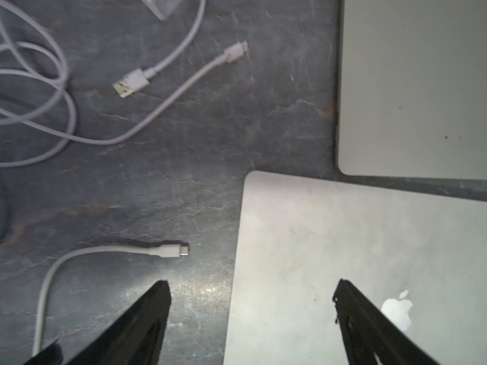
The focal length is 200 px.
Measure the sideways offset of the silver laptop at pixel (x=441, y=88) from the jaws. Answer in cm. Return JSON. Use signs: + is left. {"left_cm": -17.0}
How far does the camera sit from the silver laptop at pixel (x=441, y=88) (cm)? Return JSON. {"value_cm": 18.3}
